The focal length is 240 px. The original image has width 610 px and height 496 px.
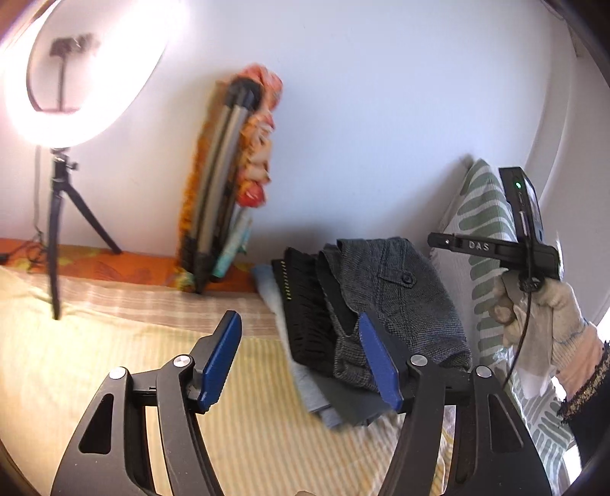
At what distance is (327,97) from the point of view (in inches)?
10.71

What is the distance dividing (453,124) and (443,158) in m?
0.081

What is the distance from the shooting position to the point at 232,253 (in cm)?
30.2

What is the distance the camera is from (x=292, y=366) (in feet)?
0.824

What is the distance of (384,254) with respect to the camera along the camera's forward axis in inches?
13.63

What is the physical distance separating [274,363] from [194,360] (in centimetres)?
21.1

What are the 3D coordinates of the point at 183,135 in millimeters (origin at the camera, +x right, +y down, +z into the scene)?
(-151, -149, 246)

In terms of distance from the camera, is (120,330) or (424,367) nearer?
(424,367)

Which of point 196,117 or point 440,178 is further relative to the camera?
point 440,178

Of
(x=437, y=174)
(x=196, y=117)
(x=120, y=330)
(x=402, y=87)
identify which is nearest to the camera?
(x=120, y=330)

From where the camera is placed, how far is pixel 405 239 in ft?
1.218

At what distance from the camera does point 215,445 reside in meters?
0.157

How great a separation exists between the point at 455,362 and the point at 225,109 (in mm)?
415

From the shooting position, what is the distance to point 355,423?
7.63 inches

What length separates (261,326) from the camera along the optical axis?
305mm

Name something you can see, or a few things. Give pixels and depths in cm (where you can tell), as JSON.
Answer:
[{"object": "black folded garment", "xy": [305, 305], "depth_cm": 27.8}, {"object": "tripod", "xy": [55, 219]}]

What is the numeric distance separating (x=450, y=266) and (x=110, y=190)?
68.3cm

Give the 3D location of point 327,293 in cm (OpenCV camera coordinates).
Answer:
(3.3, 5.3, 29.3)
